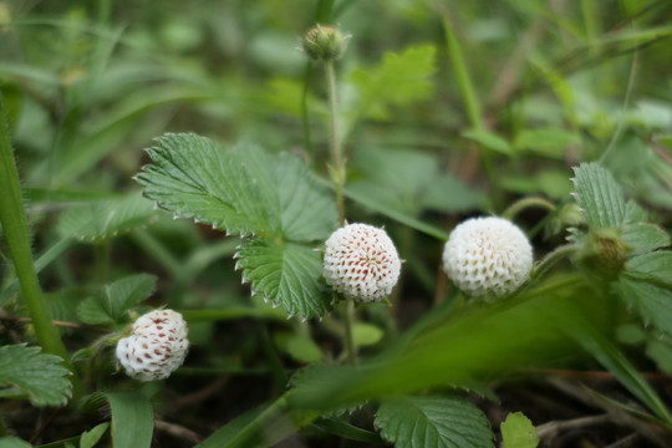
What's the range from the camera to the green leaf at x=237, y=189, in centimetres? 10.8
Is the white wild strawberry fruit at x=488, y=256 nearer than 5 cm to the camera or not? nope
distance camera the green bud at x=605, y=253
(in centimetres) 8.9
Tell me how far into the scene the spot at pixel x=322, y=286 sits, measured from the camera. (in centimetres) 10.2
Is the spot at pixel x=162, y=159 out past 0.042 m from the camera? yep
